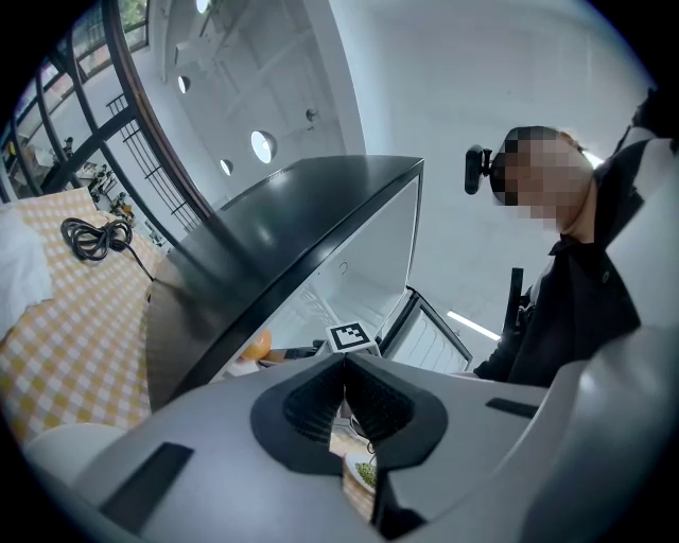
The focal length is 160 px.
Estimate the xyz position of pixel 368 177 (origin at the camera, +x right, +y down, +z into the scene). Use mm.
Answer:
(36, -134, 202)

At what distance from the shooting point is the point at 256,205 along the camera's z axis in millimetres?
235

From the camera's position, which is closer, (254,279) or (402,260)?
(254,279)

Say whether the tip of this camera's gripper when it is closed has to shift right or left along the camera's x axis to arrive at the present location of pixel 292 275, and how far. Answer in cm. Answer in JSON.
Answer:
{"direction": "left", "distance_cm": 4.8}

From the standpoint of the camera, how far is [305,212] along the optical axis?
17.3 centimetres

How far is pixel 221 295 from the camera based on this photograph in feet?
0.398

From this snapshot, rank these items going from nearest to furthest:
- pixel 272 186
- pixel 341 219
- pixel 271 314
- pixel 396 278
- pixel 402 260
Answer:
1. pixel 271 314
2. pixel 341 219
3. pixel 272 186
4. pixel 402 260
5. pixel 396 278

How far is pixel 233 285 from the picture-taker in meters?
0.125

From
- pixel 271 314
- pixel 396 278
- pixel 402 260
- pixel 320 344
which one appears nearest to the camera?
pixel 271 314

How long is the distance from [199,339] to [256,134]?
2731 mm

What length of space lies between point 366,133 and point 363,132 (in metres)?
0.054

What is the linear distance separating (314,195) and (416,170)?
0.170m

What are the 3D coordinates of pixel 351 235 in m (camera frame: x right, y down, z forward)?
(0.009, -0.039, 0.161)

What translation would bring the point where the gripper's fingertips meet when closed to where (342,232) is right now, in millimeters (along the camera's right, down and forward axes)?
(-8, -93, 40)

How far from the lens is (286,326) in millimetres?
453

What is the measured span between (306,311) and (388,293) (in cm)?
27.5

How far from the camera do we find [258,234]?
0.552 ft

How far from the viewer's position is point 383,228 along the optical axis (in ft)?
1.169

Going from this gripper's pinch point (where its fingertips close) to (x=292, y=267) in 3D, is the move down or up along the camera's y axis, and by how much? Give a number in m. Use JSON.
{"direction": "up", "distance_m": 0.058}

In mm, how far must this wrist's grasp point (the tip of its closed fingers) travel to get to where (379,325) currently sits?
378

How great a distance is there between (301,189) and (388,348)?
445 millimetres

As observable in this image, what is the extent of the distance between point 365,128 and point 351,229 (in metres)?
1.400

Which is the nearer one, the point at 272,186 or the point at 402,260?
the point at 272,186

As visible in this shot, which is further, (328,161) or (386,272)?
(386,272)

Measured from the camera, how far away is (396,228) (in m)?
0.337

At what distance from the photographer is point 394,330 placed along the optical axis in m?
0.449

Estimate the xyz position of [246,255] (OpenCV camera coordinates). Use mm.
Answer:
(-98, -19, 149)
